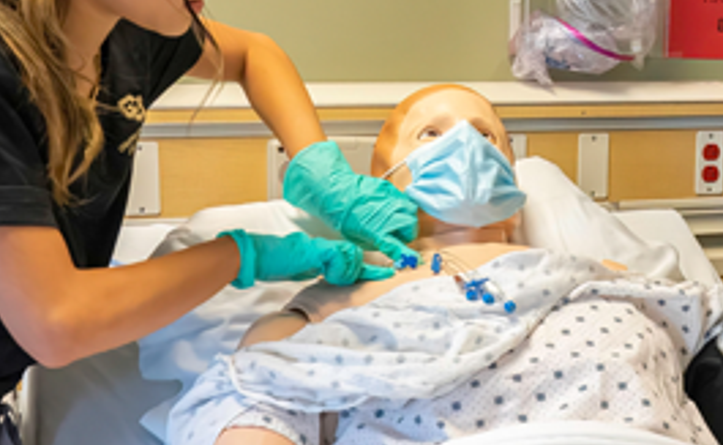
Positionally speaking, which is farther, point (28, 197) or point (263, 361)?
point (263, 361)

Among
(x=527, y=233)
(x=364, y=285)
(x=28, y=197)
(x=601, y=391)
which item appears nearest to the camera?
(x=28, y=197)

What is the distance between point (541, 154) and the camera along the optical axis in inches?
83.6

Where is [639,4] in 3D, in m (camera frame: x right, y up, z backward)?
(0.57, 0.45, -2.12)

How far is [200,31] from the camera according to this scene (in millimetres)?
1548

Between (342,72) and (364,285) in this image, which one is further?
(342,72)

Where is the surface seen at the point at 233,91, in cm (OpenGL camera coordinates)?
(-24, 25, -206)

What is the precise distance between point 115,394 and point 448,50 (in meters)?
1.00

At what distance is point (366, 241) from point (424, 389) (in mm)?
386

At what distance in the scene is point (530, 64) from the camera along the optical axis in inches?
84.2

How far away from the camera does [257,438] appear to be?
128 centimetres

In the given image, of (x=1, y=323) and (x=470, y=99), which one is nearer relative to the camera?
(x=1, y=323)

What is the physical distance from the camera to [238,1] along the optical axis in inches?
83.3

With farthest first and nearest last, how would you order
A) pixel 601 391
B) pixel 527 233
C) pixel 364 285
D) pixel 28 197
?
pixel 527 233 → pixel 364 285 → pixel 601 391 → pixel 28 197

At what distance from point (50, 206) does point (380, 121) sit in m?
1.03

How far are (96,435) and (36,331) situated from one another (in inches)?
18.9

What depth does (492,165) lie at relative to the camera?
1.66 m

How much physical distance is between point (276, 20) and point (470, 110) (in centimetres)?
55

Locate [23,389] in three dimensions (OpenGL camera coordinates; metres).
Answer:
(-0.47, -0.24, -1.62)

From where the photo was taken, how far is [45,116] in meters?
1.14

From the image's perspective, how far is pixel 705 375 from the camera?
1483 millimetres

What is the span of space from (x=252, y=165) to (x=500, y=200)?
57 centimetres

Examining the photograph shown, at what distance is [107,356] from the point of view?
1.63 meters
